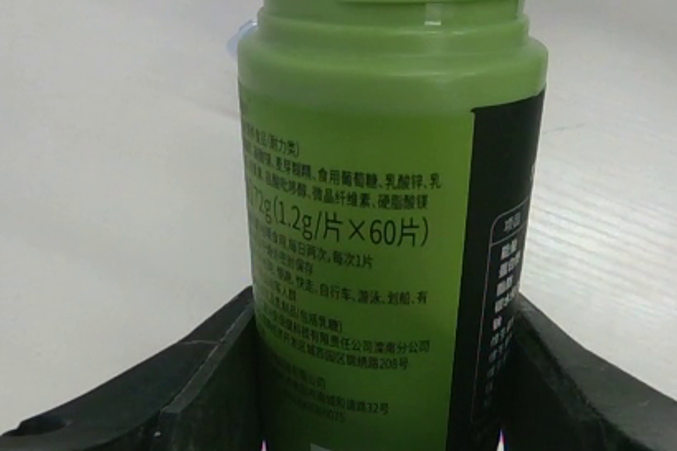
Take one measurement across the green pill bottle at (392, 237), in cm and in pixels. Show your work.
Actual span ≈ 4.4 cm
Edge pixels: (250, 237), (524, 237)
Span in pixels = 524 − 250 = 274 px
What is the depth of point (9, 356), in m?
0.32
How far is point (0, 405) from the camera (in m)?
0.32
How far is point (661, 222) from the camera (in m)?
0.33
